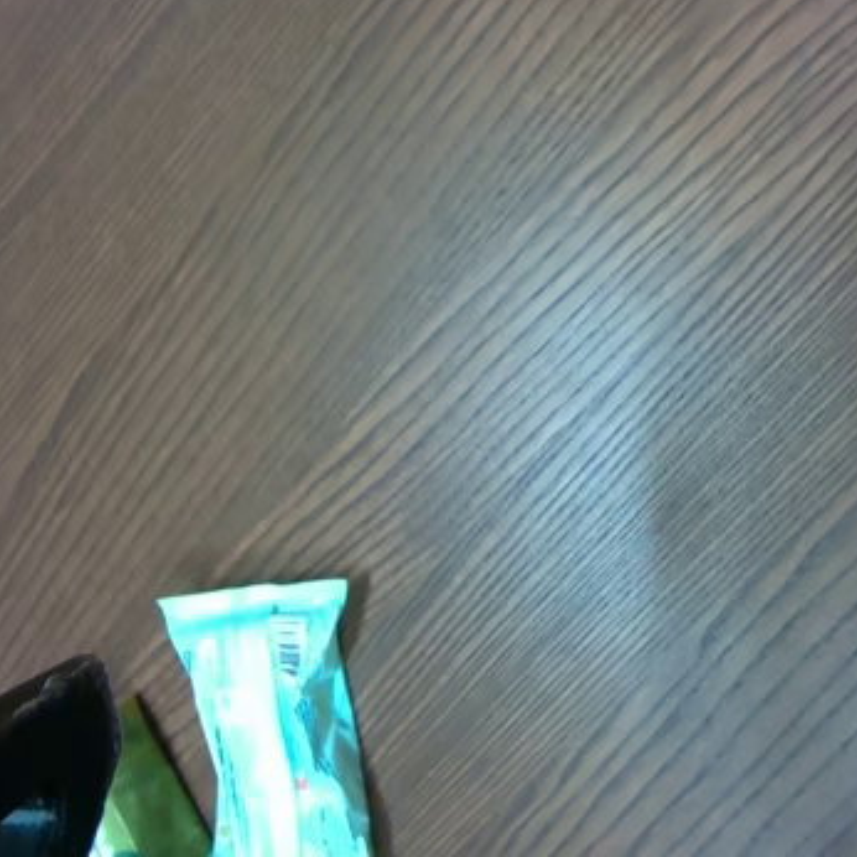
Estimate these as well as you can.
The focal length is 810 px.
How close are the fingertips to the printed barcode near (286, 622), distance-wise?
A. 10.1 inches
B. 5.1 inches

A

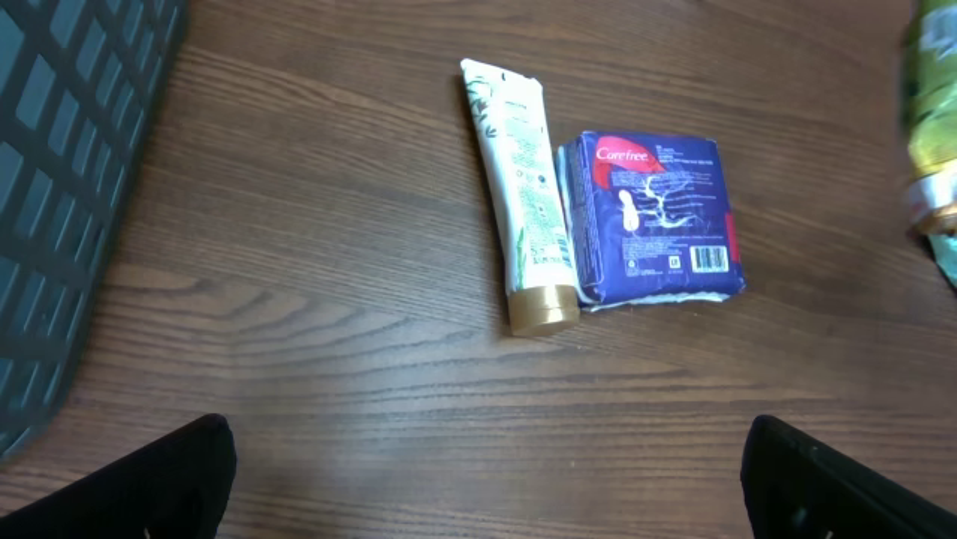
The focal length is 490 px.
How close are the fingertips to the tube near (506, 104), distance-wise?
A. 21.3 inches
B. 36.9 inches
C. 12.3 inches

C

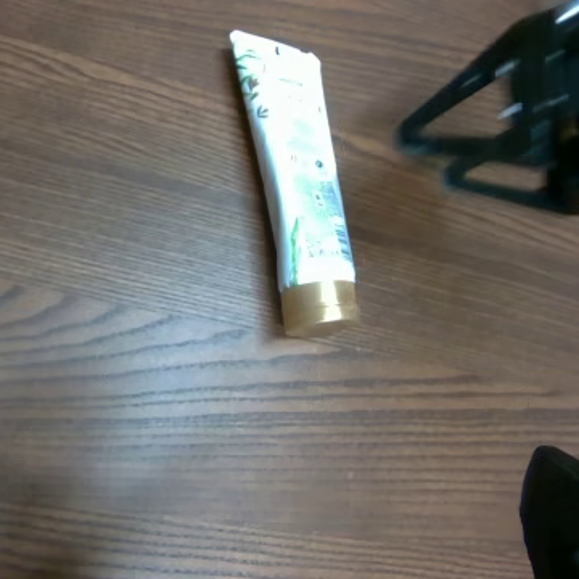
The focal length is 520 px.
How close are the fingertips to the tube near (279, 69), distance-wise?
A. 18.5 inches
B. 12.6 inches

B

